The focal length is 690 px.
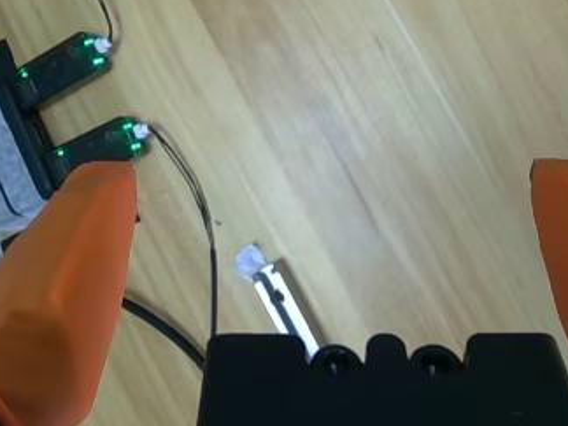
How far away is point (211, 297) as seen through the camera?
1.246 ft

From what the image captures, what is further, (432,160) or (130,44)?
(130,44)

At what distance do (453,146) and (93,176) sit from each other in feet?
0.802

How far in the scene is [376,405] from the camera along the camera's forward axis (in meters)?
0.075

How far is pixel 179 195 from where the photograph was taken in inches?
14.89

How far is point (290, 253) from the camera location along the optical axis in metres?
0.367

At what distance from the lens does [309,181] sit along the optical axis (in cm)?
36.0

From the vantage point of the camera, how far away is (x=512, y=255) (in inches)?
13.38

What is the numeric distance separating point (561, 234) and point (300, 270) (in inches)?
9.50

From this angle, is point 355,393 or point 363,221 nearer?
point 355,393

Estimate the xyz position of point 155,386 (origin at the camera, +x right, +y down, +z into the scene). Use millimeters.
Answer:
(-71, 96, 395)

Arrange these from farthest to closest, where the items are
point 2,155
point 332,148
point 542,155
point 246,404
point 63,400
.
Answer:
point 2,155, point 332,148, point 542,155, point 63,400, point 246,404

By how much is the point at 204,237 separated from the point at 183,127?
61 millimetres

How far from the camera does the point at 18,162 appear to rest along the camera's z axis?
378 mm

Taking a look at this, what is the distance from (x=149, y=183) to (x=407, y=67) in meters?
0.153

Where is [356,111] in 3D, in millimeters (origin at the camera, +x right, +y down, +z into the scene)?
(38, -52, 350)

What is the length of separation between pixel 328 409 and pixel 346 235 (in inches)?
11.24

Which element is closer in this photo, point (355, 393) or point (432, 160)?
point (355, 393)

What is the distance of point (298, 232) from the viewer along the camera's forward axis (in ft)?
1.196

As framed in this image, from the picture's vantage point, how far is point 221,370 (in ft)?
0.260

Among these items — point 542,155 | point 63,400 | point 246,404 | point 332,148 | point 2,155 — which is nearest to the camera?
point 246,404

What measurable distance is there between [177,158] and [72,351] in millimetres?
274

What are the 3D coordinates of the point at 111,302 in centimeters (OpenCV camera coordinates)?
(-3.0, 1.5, 12.3)
